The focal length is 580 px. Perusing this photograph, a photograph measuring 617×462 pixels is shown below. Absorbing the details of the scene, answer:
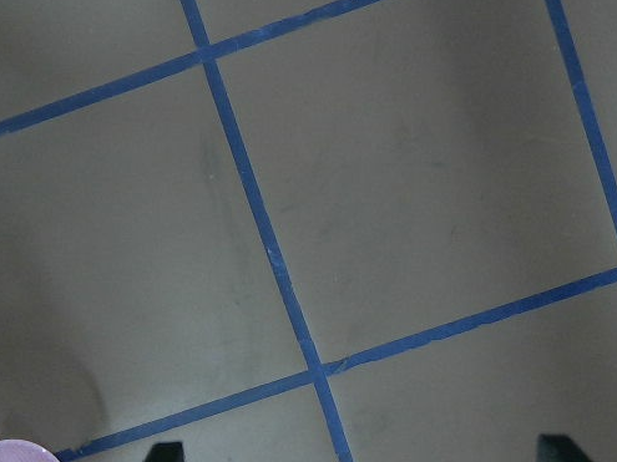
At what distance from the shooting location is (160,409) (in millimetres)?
422

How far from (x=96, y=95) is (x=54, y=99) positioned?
0.099 ft

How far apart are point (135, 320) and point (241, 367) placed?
3.30 inches

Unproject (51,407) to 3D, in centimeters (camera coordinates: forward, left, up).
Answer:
(42.4, 18.8, -13.0)

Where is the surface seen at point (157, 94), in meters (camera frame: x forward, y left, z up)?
(0.408, 0.105, 0.096)

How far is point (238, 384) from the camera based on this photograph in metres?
0.42

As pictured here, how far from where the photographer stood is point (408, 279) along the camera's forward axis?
1.352 feet

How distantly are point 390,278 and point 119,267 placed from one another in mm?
195

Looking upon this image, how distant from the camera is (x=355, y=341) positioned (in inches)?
16.36

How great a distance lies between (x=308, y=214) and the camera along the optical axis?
411 mm

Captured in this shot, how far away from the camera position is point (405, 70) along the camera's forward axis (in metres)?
0.40

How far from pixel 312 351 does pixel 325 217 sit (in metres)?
0.10

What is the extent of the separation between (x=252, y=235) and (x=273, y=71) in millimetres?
116

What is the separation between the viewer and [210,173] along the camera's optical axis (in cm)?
41.1

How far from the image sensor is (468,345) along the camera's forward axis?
0.41 m

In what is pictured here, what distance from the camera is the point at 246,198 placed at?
0.41 meters

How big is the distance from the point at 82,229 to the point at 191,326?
10.4 cm

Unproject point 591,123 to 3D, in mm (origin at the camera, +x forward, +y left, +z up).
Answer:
(402, -197, 74)
